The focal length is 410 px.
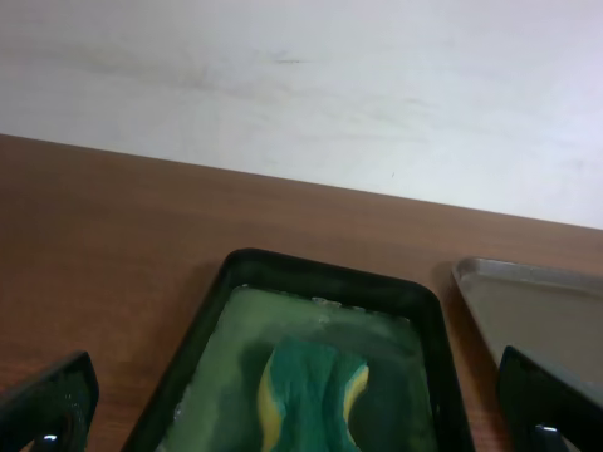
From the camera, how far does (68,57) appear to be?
0.556 m

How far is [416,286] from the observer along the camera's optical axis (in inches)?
14.29

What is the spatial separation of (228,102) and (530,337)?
470 mm

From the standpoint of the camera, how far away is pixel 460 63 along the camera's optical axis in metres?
0.539

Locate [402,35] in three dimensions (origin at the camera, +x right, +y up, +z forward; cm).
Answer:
(13.1, 24.6, 52.6)

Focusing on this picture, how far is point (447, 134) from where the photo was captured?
23.09 inches

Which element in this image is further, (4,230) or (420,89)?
(420,89)

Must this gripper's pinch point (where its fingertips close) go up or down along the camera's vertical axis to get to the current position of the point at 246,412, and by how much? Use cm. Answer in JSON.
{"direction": "down", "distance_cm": 8.9}

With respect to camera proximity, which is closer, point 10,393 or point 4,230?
point 10,393

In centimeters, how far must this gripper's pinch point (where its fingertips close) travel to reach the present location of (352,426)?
20.6

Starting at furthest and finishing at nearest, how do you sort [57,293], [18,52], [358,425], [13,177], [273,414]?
1. [18,52]
2. [13,177]
3. [57,293]
4. [358,425]
5. [273,414]

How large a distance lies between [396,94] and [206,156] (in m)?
0.290

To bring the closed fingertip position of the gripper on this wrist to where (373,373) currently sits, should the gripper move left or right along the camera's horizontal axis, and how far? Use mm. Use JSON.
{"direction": "right", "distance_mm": 57}

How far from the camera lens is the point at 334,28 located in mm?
525

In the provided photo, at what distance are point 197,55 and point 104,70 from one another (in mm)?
135

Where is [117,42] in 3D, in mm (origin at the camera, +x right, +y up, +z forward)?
(-247, 247, 544)

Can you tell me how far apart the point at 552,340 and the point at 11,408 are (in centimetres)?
44.3

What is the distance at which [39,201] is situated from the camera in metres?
0.459

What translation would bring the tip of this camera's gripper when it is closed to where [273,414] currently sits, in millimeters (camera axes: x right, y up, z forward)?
(-16, -81, 152)

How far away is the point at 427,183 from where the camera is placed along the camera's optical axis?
62.5 cm

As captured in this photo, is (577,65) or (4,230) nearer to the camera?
(4,230)

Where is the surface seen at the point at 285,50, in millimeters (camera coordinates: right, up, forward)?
(-21, 233, 542)

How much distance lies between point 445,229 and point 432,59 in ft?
0.749

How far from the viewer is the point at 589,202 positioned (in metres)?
0.627

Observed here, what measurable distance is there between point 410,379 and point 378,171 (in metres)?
0.365

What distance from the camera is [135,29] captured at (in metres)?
0.537

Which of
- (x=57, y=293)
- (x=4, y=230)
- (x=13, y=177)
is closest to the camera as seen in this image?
(x=57, y=293)
